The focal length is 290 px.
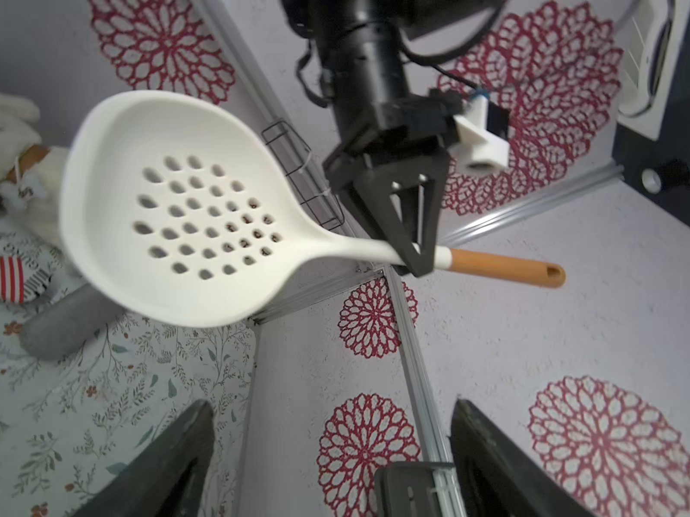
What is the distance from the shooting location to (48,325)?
1.215ft

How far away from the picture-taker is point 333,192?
0.656 feet

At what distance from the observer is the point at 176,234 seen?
136 millimetres

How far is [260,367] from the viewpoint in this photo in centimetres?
79.7

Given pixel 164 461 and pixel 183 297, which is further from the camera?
pixel 183 297

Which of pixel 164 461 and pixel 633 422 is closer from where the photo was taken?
pixel 164 461

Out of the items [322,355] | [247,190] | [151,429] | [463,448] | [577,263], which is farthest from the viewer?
[322,355]

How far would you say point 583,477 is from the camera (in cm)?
42.3

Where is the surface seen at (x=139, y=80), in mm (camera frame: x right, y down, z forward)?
(-346, -279, 464)

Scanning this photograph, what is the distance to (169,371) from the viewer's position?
54.5cm

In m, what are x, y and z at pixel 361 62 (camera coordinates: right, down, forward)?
(0.009, -0.110, 0.172)

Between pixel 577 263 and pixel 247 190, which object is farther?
pixel 577 263

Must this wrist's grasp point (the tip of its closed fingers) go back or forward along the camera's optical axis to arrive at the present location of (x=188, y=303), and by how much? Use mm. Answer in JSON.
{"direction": "forward", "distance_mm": 32}

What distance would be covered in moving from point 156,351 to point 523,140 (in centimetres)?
82.0

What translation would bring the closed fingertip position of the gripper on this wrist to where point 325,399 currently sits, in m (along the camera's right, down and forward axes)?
(-0.043, 0.250, 0.568)

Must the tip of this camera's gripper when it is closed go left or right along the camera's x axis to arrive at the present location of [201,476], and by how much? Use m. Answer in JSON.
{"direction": "left", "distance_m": 0.040}

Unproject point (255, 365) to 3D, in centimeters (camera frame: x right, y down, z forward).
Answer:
(-25.1, 27.9, 80.2)

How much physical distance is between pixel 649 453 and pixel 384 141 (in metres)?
0.543

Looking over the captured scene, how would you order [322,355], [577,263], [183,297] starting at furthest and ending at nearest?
[322,355] > [577,263] > [183,297]

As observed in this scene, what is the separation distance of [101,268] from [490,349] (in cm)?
61.5

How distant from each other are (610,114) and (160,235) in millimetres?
790

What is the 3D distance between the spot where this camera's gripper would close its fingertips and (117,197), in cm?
12.0

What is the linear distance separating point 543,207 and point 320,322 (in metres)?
0.603

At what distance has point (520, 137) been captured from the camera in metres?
0.596

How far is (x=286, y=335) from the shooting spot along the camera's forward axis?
824mm

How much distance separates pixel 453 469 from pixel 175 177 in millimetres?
537

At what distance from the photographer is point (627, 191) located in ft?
2.054
